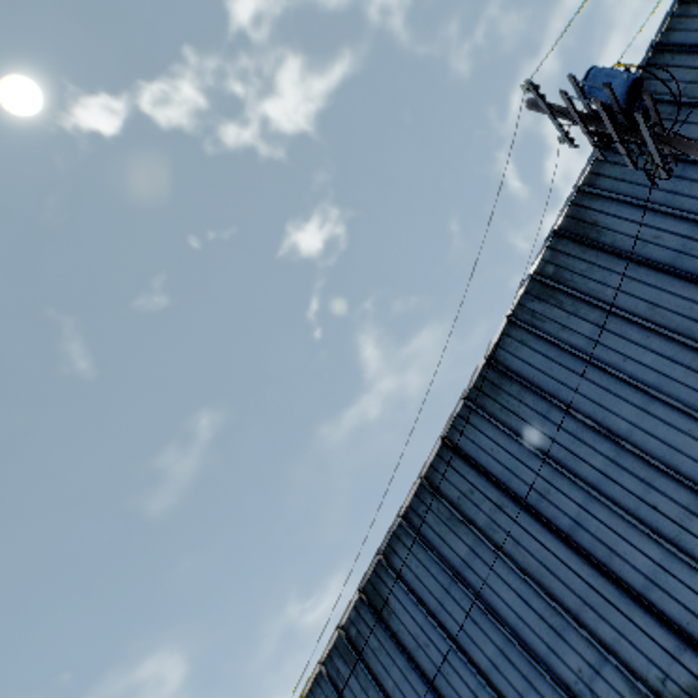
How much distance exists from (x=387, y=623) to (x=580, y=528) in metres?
7.23

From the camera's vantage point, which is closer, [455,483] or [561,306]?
[561,306]

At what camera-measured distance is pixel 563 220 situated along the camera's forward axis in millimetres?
17216

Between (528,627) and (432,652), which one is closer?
(528,627)

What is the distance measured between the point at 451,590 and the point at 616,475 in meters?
5.96

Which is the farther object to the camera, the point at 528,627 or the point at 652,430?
the point at 528,627

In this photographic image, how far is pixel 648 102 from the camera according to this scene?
328 inches

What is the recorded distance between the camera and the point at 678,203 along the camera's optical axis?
1460 centimetres

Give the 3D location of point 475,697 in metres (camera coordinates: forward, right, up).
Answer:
(15.35, 3.46, -9.19)

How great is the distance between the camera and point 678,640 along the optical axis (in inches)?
472

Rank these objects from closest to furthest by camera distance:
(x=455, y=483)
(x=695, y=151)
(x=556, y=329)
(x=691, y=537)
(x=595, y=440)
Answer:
(x=695, y=151) < (x=691, y=537) < (x=595, y=440) < (x=556, y=329) < (x=455, y=483)

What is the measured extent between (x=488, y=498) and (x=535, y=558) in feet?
7.18

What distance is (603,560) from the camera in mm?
13699

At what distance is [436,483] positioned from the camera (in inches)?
720

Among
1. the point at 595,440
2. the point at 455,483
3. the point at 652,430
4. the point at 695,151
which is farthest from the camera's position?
the point at 455,483

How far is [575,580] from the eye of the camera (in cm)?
1410

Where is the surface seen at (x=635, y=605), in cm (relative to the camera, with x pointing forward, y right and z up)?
(1287, 661, -585)

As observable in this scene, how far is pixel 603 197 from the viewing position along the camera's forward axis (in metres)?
16.4

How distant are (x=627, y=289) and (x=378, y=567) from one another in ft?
37.7

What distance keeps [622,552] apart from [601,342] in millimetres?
5337

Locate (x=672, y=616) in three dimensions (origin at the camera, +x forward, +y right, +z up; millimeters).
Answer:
(12204, 7147, -5850)

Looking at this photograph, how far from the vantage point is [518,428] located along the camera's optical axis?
54.2 feet

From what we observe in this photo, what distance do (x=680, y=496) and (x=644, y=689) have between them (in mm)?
4243
